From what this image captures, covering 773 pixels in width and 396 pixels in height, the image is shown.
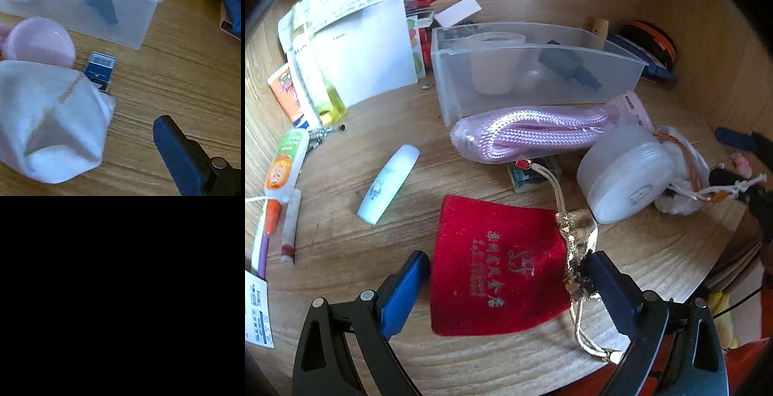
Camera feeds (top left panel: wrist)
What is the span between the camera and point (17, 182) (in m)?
0.144

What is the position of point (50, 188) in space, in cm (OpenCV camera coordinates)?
(-4.9, 7.2, 14.8)

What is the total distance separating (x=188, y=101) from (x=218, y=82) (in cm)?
5.8

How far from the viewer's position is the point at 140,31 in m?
0.221

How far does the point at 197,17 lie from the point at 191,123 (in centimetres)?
19.7

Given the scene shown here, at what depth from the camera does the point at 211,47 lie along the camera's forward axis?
0.890 ft

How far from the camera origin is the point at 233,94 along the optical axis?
23.0 cm

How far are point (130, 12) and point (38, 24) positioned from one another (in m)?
0.096

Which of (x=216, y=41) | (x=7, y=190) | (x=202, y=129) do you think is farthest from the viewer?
(x=216, y=41)

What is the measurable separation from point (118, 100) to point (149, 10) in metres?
0.094

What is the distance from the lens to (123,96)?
20.0 cm

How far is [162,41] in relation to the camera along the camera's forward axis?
25.8 centimetres

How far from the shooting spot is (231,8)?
279mm

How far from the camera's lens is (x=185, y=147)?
8.7cm

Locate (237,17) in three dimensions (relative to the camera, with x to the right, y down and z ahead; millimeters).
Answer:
(177, -103, 262)

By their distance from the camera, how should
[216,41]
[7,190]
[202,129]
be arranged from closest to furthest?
[7,190] → [202,129] → [216,41]

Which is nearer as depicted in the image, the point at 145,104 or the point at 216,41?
the point at 145,104

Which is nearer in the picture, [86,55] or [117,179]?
[117,179]

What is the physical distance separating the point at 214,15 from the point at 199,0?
5.0 cm

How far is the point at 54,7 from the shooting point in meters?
0.222

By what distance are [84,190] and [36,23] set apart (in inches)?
5.67

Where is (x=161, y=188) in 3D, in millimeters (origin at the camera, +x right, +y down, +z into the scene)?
(37, 75, 166)

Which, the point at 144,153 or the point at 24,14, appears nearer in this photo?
the point at 144,153
